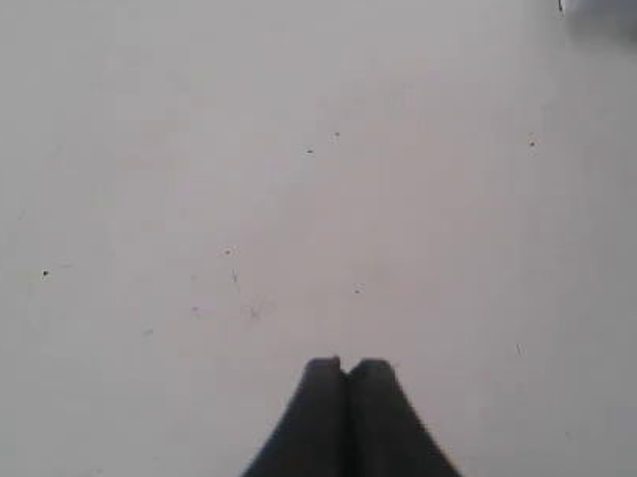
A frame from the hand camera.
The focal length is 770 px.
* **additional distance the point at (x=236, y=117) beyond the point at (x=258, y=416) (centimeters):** 9.6
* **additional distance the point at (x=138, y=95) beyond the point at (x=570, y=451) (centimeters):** 12.1
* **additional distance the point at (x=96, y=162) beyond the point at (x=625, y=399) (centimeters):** 8.2
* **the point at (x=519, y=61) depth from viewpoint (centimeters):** 35.4
